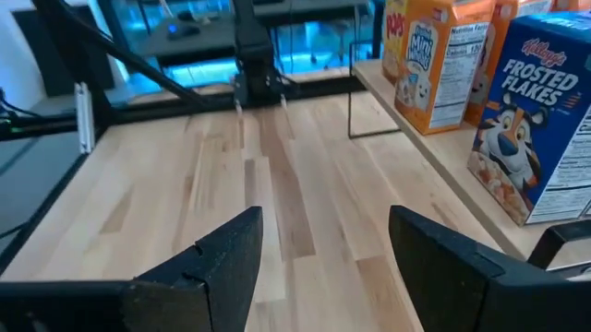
Query: I need to center on the orange cereal box @ (394, 13). Shift left or right?
Result: right
Query: What distance lies between the blue cereal box @ (530, 156) and the tips of the gripper? [centimeters] Leave out the unit.
Result: 15.8
Query: Can you tell how far the orange cereal box @ (394, 13) is from the camera? [centimeters] Leave out the unit.
Result: 37.0
